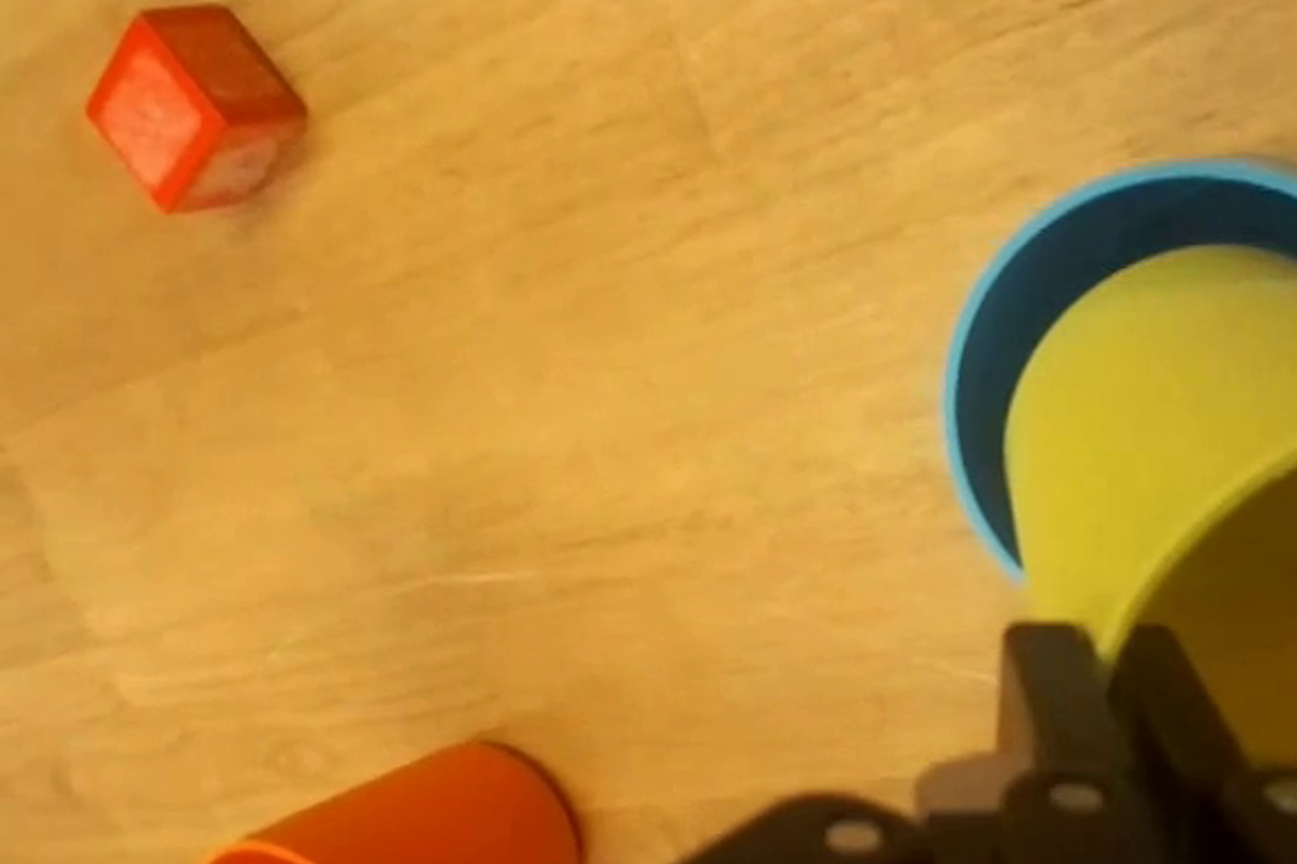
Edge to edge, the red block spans 4 cm.
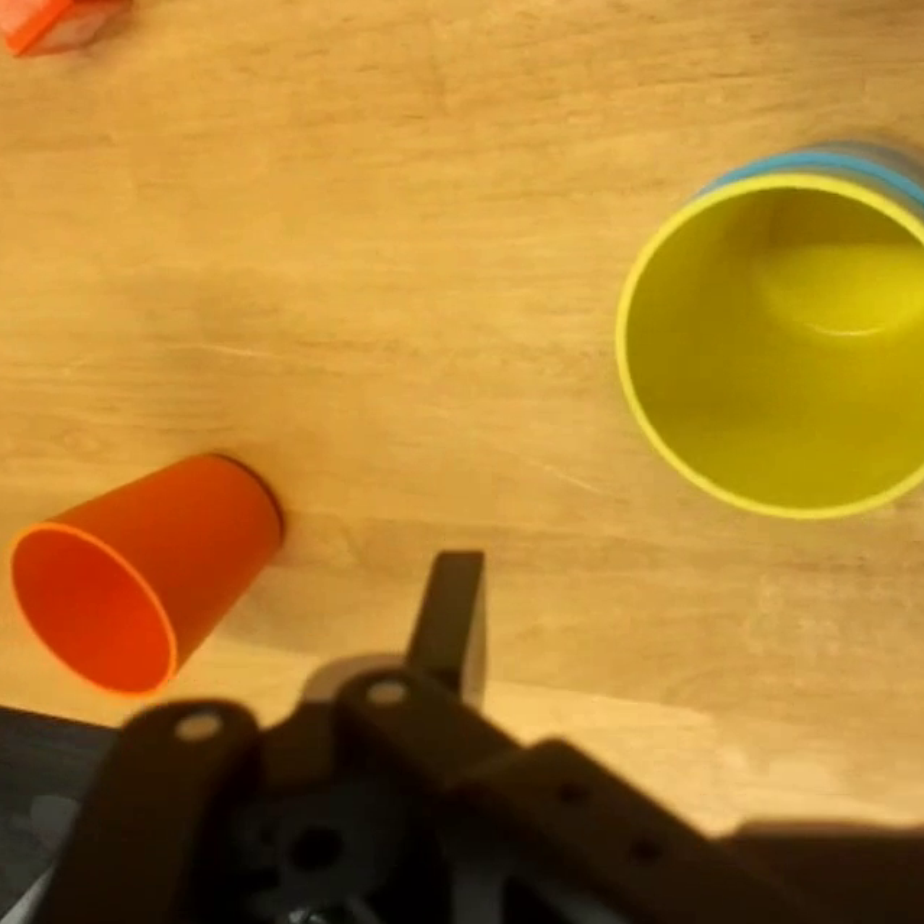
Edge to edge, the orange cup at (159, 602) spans 7 cm.
